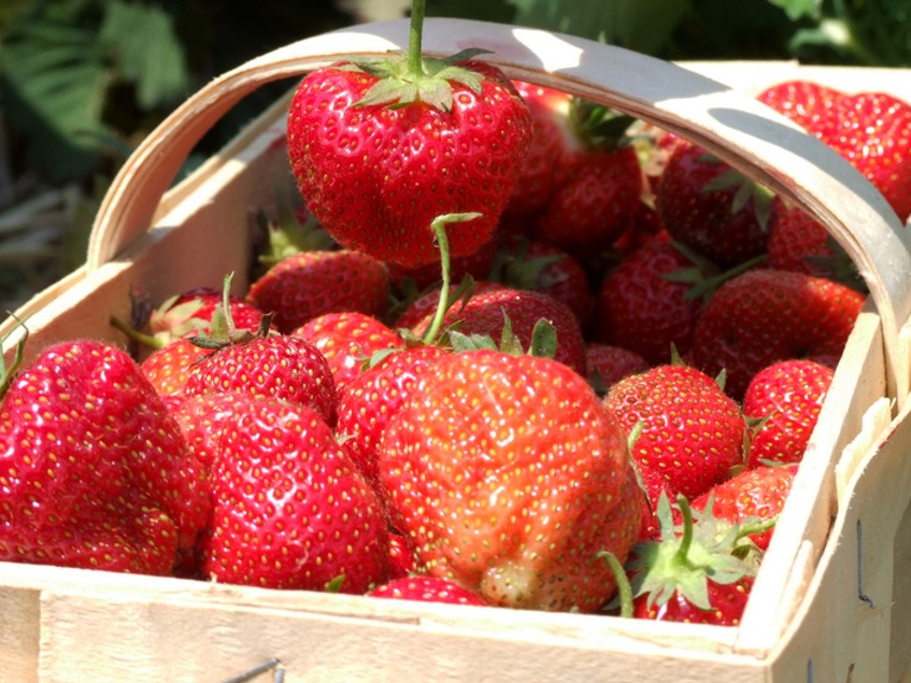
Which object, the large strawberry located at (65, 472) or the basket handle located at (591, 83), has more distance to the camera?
The basket handle is further.
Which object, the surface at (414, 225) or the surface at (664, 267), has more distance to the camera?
The surface at (664, 267) is further.
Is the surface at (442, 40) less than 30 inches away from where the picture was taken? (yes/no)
Yes.
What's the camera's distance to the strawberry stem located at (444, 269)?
I'd estimate 17.5 inches.
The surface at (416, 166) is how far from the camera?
Somewhere near 17.6 inches.
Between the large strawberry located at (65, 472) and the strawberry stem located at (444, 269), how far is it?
Roughly 3.6 inches.
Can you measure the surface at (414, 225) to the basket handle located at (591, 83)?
That's roughly 1.8 inches.
